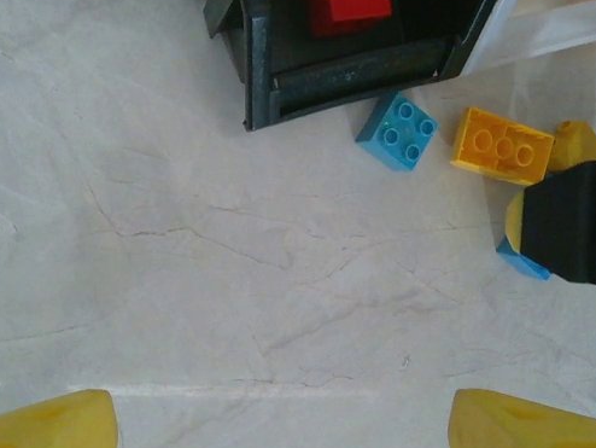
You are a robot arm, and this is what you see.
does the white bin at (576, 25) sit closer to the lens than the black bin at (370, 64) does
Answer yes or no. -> No.
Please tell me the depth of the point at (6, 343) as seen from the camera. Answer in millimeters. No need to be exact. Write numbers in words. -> Two hundred twenty-six millimetres.
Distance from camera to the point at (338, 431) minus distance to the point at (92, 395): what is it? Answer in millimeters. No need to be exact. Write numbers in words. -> Two hundred eleven millimetres.
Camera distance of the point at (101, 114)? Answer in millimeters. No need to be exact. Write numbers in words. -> Two hundred thirty millimetres.
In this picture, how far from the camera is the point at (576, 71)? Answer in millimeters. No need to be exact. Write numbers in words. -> Three hundred twenty-one millimetres.
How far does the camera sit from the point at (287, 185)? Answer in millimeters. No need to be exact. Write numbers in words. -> Two hundred sixty-five millimetres.
